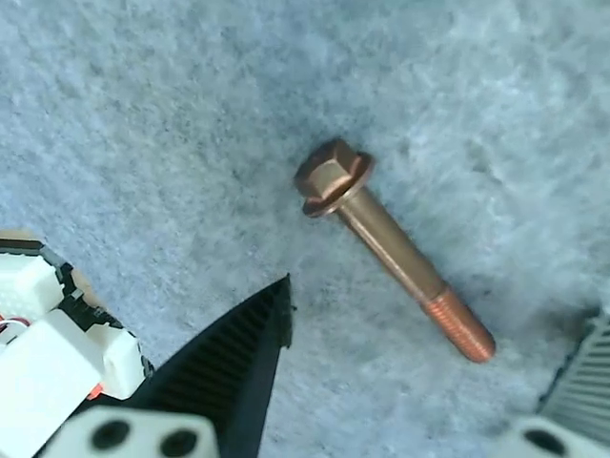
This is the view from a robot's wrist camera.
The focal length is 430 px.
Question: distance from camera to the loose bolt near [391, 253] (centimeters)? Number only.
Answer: 11.1

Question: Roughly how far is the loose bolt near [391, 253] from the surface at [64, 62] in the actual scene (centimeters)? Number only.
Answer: 11.0

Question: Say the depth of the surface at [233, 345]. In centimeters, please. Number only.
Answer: 10.4

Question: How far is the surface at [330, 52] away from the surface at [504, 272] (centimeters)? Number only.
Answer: 6.5

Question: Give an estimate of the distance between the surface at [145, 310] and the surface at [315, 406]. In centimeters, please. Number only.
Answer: 8.6

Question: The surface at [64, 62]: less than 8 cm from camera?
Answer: No.

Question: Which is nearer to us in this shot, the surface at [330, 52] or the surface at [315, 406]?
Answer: surface at [330, 52]

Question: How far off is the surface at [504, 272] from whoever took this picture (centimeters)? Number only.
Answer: 10.3

